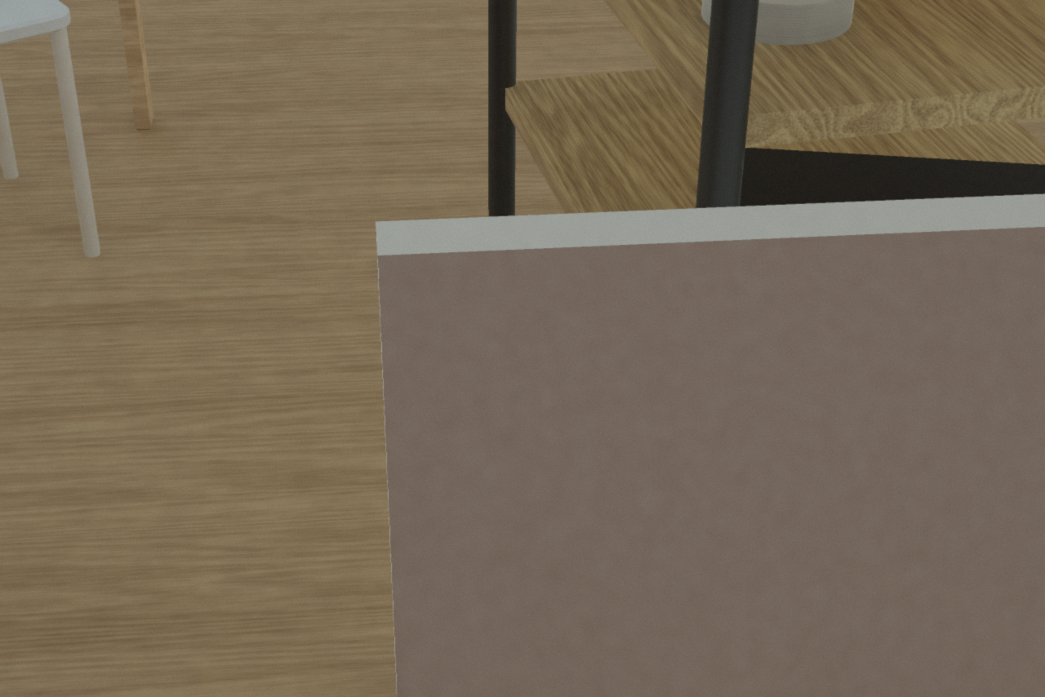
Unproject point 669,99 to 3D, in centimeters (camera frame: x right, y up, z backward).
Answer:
(9.5, 16.2, -104.9)

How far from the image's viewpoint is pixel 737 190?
26.53 inches

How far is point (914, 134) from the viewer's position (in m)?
1.008

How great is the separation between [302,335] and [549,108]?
1.703 m

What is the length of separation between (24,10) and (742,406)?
95.08 inches

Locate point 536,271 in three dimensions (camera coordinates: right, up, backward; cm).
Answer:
(0.4, 2.2, -46.1)

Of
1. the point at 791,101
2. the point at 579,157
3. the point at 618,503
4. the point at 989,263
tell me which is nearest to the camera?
the point at 989,263

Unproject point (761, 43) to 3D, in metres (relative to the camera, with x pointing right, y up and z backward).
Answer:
(0.108, 0.138, -0.729)

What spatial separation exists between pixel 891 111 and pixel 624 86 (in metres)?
0.402

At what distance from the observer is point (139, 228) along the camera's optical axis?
299.4cm

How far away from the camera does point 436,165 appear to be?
3225 mm

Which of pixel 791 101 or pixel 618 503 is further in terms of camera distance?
pixel 791 101

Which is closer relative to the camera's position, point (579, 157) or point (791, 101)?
point (791, 101)

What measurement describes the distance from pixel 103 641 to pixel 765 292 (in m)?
1.756

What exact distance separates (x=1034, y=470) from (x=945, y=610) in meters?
0.062

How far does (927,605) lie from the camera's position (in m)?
0.549

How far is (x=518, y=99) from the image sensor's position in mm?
1046

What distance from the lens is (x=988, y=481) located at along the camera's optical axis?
521 millimetres

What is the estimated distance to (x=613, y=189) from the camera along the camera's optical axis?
0.941 meters

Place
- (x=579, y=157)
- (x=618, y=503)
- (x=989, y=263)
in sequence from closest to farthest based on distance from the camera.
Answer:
1. (x=989, y=263)
2. (x=618, y=503)
3. (x=579, y=157)

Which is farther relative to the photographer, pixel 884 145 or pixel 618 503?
pixel 884 145

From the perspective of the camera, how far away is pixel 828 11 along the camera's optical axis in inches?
28.52

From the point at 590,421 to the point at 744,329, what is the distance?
0.179 feet
